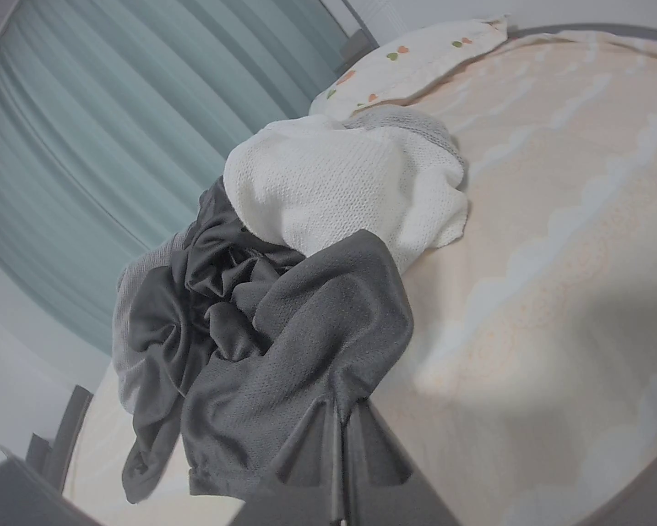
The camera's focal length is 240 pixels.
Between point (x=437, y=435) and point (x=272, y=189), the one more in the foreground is point (x=437, y=435).
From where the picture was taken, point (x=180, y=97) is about 38.0 inches away.
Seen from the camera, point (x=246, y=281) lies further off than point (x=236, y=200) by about 2.2 inches.
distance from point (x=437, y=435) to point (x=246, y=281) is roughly 6.7 inches
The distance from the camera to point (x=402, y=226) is 5.1 inches.
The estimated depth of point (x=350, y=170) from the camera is 5.0 inches.
